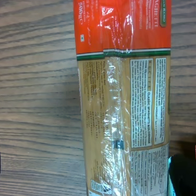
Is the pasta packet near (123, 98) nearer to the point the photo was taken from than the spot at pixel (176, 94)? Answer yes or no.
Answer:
yes
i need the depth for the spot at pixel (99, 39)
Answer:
approximately 137 millimeters
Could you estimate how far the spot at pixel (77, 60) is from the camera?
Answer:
approximately 160 millimeters
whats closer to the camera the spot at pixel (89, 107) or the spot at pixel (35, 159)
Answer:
the spot at pixel (89, 107)
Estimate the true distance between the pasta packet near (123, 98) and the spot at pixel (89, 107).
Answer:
approximately 33 millimeters
